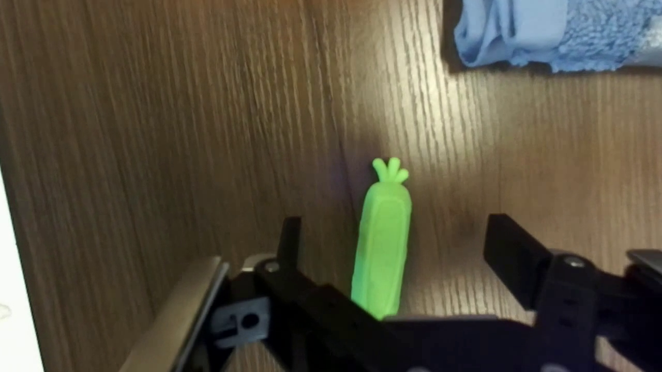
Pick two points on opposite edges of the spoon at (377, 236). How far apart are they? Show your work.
Physical span ≈ 2.2 cm
Edge pixels: (358, 234), (407, 241)
Apparent span = √((407 - 358)² + (241 - 234)²) = 49 px
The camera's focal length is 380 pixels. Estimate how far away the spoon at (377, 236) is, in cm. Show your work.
Distance = focal length × physical span / apparent span = 380 × 2.2 / 49 = 17.1 cm
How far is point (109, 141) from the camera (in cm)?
18.0
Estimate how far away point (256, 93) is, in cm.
17.6
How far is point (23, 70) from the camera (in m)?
0.177
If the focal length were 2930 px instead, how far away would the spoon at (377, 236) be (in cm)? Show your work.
Distance = focal length × physical span / apparent span = 2930 × 2.2 / 49 = 131.6 cm
